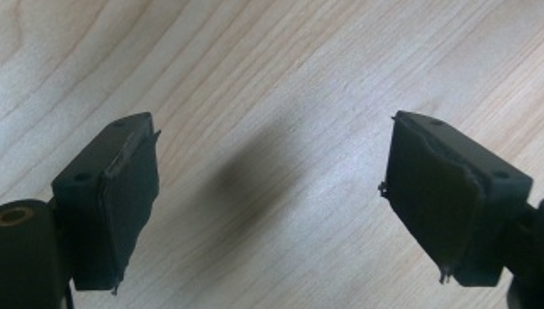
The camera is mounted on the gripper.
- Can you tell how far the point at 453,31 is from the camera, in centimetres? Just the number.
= 16.0
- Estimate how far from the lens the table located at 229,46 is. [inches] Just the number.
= 5.5
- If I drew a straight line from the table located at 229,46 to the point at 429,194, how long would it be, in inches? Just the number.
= 3.5
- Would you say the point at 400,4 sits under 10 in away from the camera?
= Yes
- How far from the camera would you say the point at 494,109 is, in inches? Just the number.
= 6.4
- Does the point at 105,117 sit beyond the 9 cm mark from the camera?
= Yes
